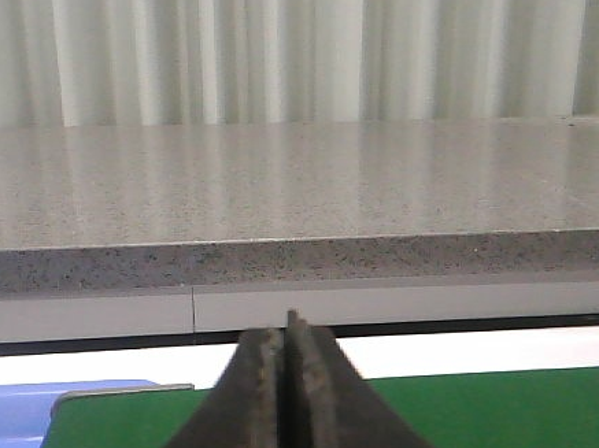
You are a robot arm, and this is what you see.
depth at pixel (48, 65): 107.4 cm.
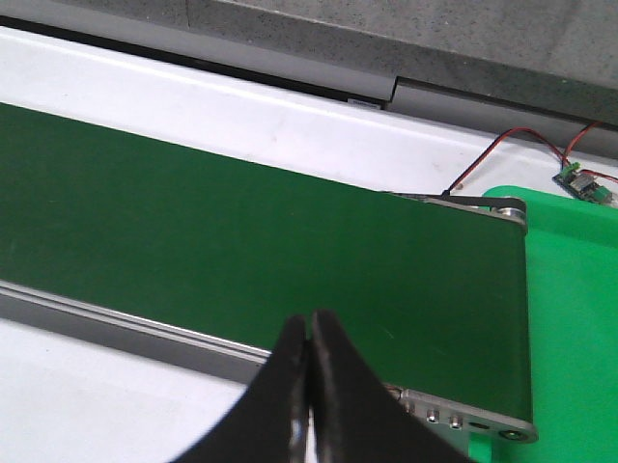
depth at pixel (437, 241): 34.4 cm.
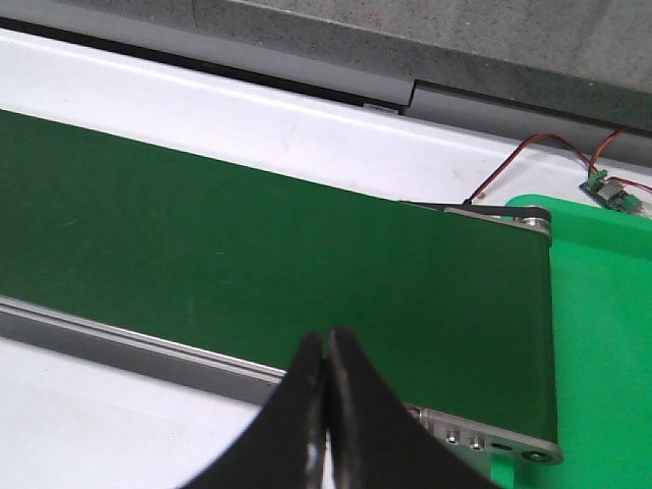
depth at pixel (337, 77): 52.6 cm.
